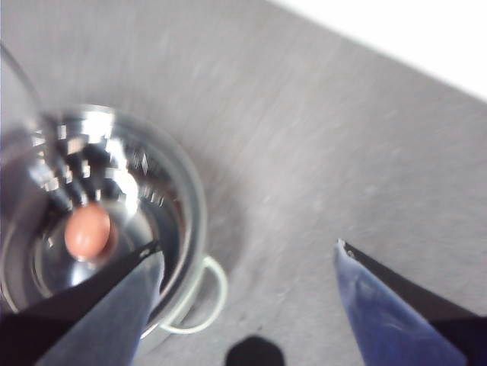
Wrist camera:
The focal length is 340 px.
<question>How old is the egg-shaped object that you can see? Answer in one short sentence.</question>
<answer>I can't tell its age from the photo.</answer>
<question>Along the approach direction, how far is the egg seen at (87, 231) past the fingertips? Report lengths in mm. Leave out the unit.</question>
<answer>204</answer>
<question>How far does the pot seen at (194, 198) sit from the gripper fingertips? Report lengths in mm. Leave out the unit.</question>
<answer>198</answer>
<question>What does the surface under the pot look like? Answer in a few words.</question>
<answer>A grey, mottled flat surface</answer>
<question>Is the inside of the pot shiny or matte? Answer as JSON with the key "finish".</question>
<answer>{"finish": "shiny"}</answer>
